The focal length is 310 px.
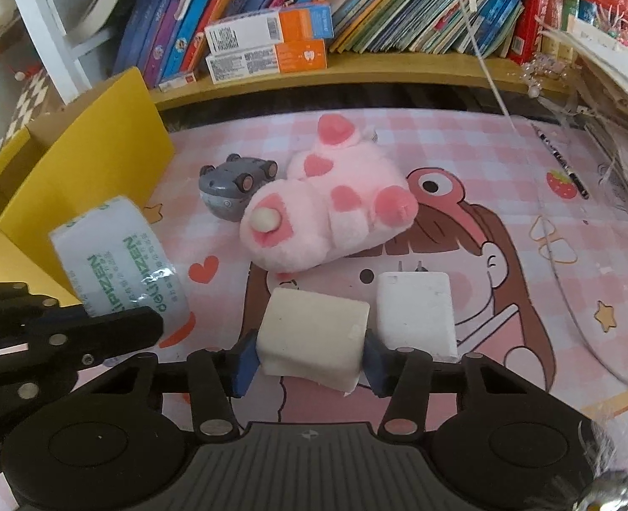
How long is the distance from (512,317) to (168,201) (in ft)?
0.997

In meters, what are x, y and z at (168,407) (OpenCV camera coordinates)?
(-0.090, 0.094, 0.163)

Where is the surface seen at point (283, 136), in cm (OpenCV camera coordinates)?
(-3.2, -12.5, 31.3)

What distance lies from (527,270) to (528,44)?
0.348m

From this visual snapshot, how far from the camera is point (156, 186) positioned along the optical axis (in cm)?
29.8

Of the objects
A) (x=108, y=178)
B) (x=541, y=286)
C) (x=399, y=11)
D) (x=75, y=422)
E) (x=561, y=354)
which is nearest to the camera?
(x=75, y=422)

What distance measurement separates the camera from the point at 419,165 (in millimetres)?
262

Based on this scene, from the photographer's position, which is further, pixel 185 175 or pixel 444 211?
pixel 185 175

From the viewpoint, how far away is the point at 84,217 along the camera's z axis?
116 millimetres

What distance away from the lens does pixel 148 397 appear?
0.063 metres

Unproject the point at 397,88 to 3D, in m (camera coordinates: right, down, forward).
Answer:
(0.150, -0.295, 0.488)

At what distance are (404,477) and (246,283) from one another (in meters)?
0.185

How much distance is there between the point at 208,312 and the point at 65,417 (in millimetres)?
160

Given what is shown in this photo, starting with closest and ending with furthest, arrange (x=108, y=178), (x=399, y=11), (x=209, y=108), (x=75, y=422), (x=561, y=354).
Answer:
1. (x=75, y=422)
2. (x=561, y=354)
3. (x=108, y=178)
4. (x=399, y=11)
5. (x=209, y=108)

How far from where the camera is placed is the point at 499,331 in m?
0.168

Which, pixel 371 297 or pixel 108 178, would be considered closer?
pixel 371 297

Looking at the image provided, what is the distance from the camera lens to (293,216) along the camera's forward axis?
167 millimetres

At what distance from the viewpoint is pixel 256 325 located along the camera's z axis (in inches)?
7.62

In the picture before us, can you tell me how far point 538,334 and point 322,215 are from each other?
159mm

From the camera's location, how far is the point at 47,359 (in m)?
0.069

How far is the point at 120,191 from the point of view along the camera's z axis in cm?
24.3

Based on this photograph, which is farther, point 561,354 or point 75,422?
point 561,354

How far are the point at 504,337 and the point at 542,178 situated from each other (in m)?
0.177
